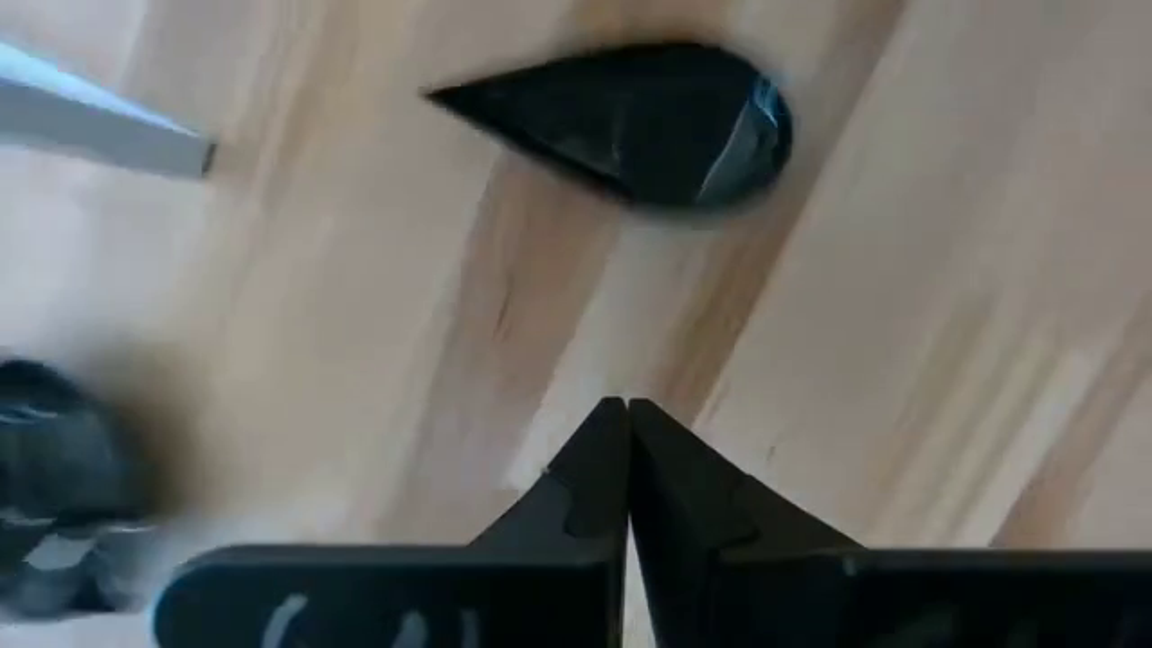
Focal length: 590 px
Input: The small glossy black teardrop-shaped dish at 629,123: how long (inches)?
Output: 3.4 inches
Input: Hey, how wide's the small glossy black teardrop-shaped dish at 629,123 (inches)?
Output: 1.6 inches
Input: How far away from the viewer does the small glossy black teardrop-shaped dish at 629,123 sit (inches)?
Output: 6.2 inches
